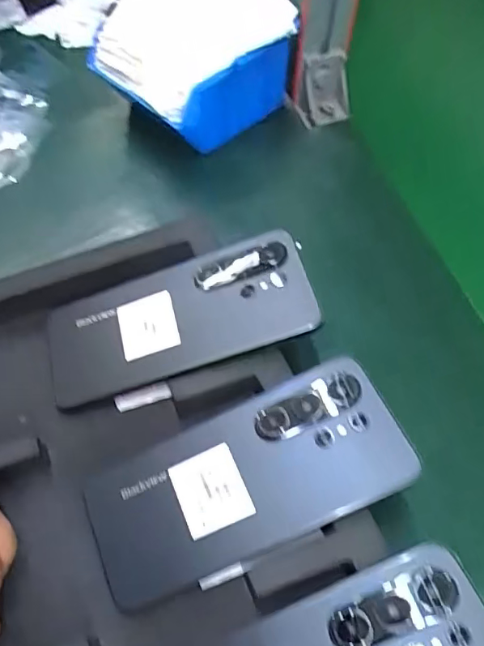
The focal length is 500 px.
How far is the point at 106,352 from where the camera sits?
0.312m

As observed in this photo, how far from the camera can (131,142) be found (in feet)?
1.590

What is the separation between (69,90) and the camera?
506mm

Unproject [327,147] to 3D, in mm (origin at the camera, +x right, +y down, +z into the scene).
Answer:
(69, -139, 464)

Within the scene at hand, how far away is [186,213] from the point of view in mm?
469

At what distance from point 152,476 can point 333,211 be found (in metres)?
0.304

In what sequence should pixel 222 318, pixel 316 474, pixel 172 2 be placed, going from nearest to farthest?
pixel 316 474, pixel 222 318, pixel 172 2

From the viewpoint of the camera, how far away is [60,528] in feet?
0.840

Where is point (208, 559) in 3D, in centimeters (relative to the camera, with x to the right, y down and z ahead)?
(-1.7, 12.0, 23.5)

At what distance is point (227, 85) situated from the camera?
429 mm

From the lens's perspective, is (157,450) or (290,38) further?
(290,38)

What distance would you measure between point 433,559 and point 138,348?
19.7 centimetres

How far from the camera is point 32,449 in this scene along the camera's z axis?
0.267 meters

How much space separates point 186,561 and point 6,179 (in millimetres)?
357

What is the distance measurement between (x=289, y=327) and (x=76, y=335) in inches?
5.48

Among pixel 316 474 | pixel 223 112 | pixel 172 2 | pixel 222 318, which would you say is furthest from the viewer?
pixel 172 2

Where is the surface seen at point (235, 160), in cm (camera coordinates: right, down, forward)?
(-0.8, -12.8, 45.8)

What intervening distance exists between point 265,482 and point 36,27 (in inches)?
23.28

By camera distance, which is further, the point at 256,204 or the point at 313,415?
the point at 256,204

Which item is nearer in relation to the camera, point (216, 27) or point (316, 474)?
point (316, 474)

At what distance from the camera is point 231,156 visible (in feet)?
1.504

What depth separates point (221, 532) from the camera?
0.786ft

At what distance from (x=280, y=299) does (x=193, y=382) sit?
7.1 centimetres
